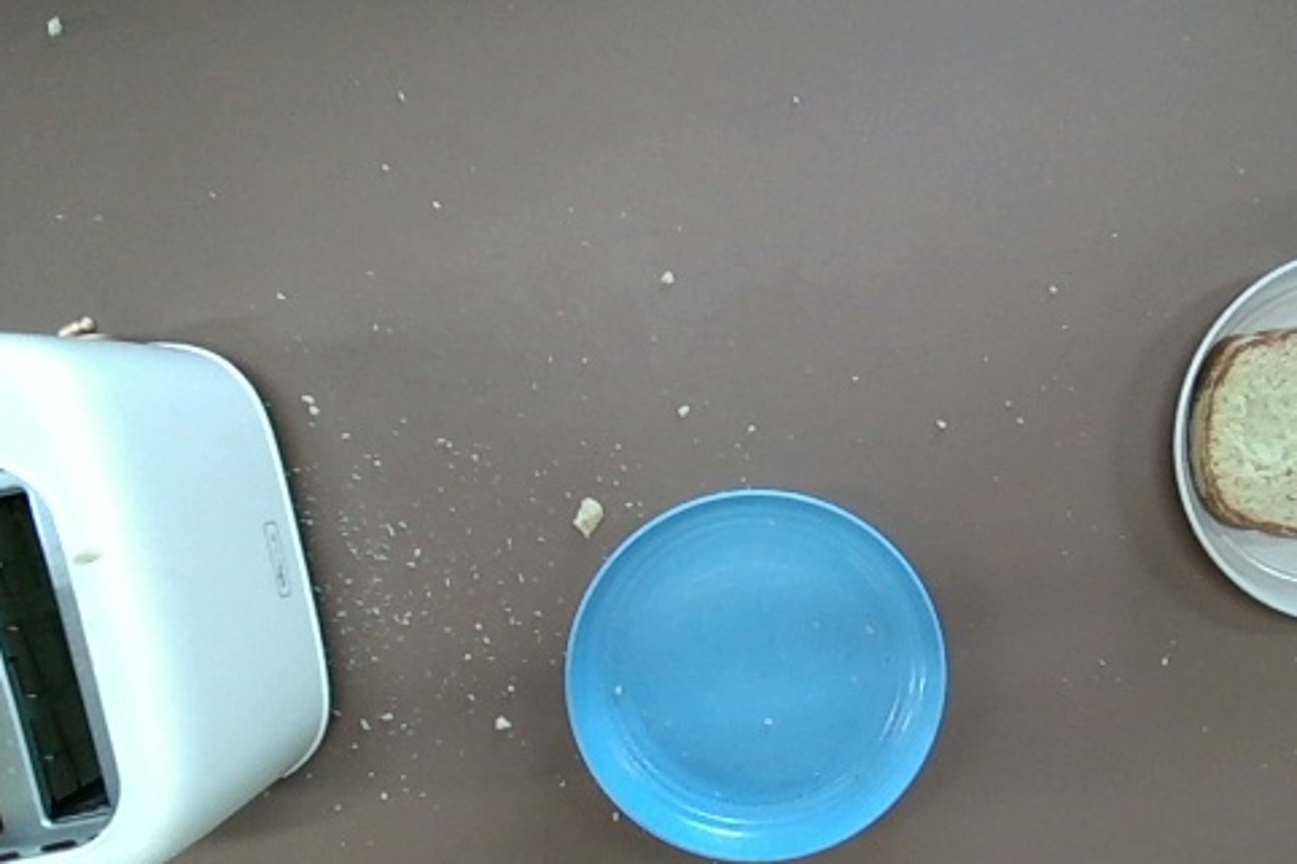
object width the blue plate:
7.7 in.
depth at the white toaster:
15.2 in.
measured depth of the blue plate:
22.0 in.
